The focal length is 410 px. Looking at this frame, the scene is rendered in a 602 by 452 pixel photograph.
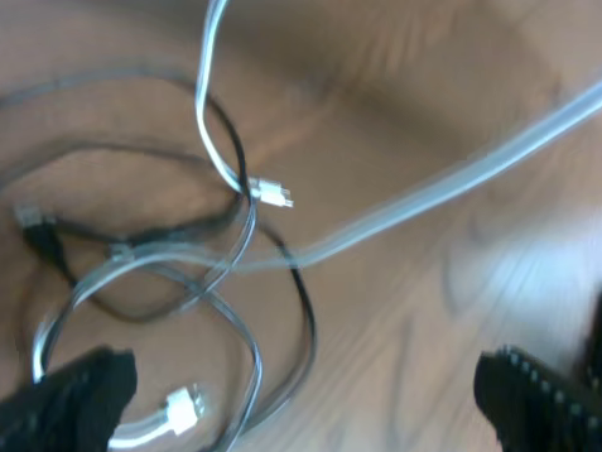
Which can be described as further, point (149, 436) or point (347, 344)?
point (347, 344)

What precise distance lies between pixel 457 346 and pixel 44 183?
35.4 cm

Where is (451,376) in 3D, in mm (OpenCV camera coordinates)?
(131, 132, 354)

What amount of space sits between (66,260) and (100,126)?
0.340 feet

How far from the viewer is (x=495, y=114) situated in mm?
574

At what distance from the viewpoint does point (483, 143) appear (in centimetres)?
52.9

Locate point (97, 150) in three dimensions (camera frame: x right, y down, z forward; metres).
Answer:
(-0.144, -0.053, 0.292)

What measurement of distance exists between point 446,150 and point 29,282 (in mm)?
428

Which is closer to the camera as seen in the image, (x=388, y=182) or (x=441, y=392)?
(x=441, y=392)

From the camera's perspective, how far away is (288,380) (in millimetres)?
288

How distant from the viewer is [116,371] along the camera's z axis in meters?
0.096

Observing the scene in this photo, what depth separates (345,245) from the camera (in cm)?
35.8

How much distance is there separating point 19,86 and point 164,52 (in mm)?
116

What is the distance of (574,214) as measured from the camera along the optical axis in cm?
56.5

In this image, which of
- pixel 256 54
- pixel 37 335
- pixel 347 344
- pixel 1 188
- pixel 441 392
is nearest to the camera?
pixel 37 335

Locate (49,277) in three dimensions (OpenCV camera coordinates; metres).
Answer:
(-0.151, 0.031, 0.247)

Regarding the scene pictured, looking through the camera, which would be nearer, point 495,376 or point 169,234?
point 495,376

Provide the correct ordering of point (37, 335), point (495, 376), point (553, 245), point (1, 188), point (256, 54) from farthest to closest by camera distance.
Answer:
point (553, 245), point (256, 54), point (1, 188), point (37, 335), point (495, 376)

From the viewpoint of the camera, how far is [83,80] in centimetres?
30.8

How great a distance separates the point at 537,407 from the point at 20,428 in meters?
0.090

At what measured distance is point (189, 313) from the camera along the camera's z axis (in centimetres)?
27.6

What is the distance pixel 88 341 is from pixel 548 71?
0.821 metres

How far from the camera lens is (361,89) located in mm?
457
